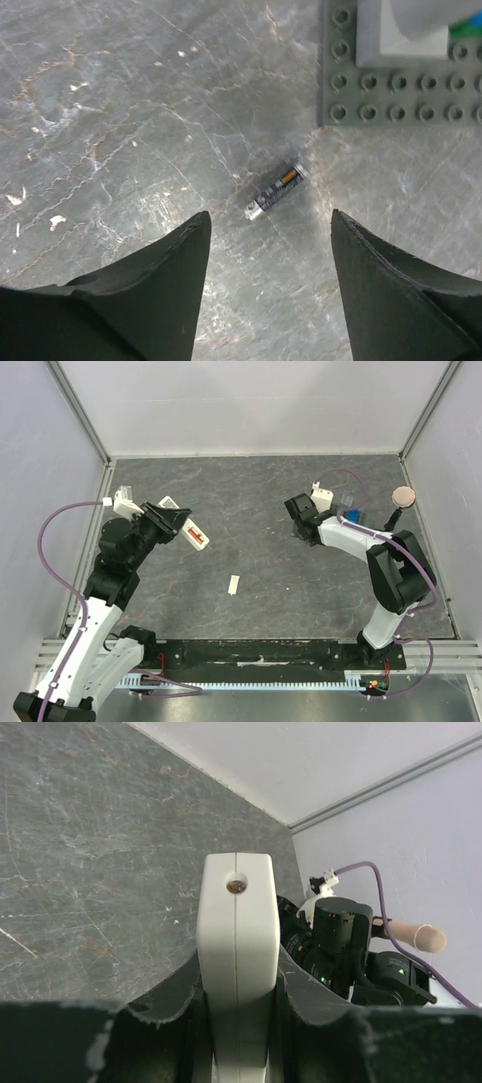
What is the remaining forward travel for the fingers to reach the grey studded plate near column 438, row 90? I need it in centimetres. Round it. 7 centimetres
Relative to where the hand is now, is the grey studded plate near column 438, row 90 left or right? right
